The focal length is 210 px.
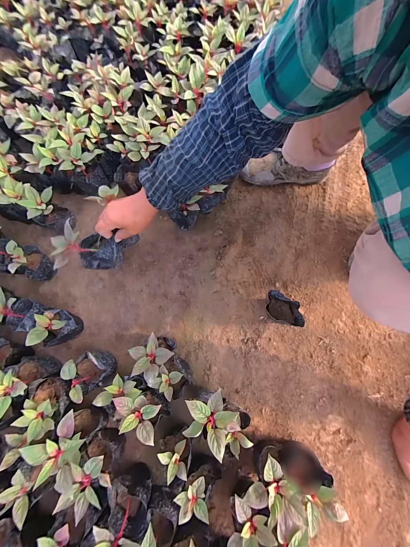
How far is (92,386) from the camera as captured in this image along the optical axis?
43.2cm

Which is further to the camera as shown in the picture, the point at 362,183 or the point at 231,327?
the point at 362,183

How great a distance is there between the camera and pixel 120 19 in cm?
66.6

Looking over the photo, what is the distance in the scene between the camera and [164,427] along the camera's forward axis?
1.460 ft

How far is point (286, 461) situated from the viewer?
378 mm

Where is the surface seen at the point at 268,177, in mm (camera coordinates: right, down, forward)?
(183, -277, 595)

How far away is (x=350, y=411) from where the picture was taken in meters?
0.463

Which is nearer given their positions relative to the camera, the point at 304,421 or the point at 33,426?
the point at 33,426

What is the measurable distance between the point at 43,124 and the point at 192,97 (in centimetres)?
40.4

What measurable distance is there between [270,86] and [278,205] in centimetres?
41.1

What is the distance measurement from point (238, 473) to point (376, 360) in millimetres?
399

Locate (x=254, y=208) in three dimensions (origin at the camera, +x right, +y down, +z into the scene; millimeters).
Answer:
(145, -188, 602)

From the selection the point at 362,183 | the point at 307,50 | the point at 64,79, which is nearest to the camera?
the point at 307,50

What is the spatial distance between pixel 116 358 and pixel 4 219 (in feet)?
1.709

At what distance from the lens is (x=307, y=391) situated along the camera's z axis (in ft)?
1.557

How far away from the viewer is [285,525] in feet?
1.090

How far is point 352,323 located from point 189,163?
52.2 centimetres

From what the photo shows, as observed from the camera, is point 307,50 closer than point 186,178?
Yes

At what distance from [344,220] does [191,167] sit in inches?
18.87

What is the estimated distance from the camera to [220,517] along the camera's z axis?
1.373 ft

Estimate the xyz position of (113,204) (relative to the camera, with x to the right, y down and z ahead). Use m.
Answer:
(-0.176, -0.134, 0.400)

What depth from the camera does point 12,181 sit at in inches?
19.36

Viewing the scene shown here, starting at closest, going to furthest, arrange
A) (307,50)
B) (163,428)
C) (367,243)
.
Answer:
(307,50) < (367,243) < (163,428)
